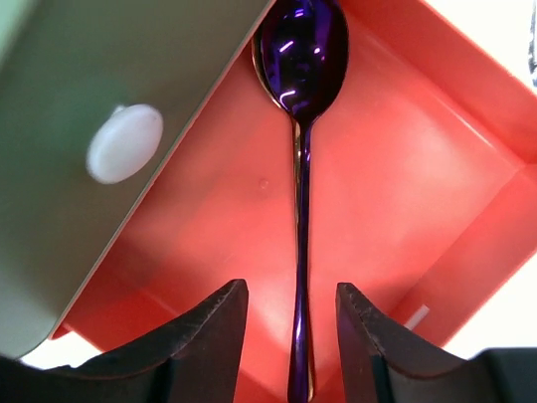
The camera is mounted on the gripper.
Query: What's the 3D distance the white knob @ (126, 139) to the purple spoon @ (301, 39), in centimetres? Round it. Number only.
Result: 11
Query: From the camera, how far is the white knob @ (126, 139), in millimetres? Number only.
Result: 90
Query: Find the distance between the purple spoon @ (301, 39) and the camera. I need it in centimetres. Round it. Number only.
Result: 17
